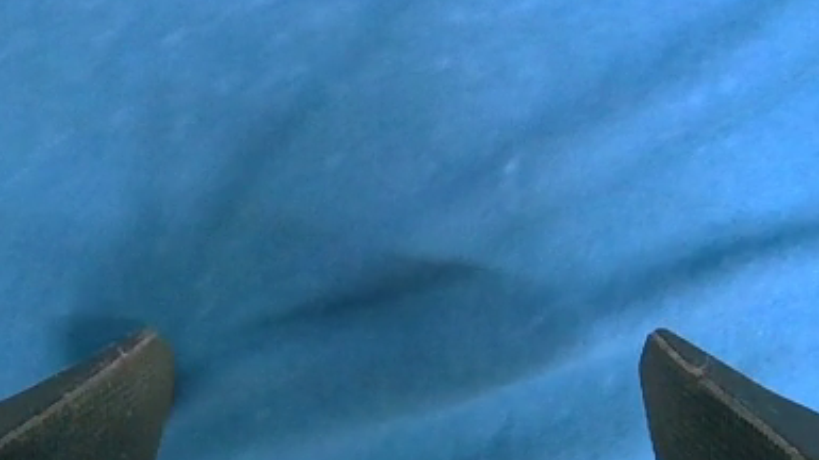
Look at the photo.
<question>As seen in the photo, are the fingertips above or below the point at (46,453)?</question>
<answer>Above.</answer>
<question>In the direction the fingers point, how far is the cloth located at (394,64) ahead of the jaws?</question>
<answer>1.7 inches.</answer>
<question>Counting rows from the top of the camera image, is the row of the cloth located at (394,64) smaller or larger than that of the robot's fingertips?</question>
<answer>Smaller.</answer>
